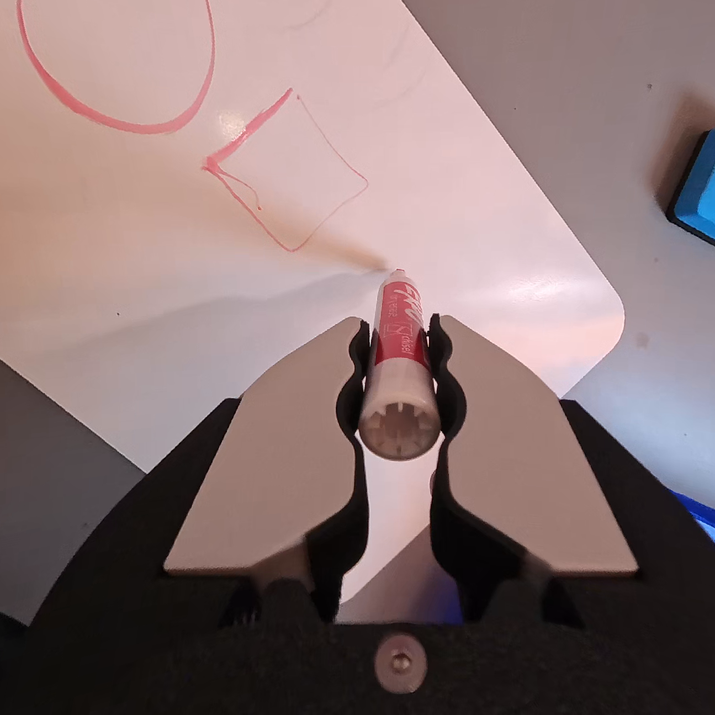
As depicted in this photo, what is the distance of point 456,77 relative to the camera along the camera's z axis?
7.80 inches

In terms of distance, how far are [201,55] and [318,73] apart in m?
0.048

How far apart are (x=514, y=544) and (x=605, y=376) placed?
0.667ft

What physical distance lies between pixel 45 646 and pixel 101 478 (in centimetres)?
17.9

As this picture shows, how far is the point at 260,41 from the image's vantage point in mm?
190

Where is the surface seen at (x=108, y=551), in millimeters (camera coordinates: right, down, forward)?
(-36, 28, 70)

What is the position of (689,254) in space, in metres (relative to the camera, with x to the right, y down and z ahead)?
(0.181, -0.056, 0.222)

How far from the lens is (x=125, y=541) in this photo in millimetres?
71

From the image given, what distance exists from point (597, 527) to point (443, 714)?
36mm

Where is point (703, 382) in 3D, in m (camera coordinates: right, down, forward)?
(0.201, 0.014, 0.237)

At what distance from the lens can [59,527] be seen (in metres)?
0.222

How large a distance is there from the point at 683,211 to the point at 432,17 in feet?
0.498

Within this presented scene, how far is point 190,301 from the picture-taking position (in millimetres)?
207

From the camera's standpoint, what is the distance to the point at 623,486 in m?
0.071

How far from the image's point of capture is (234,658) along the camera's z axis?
0.171 feet

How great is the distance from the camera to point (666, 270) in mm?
223

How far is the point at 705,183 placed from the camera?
197 mm
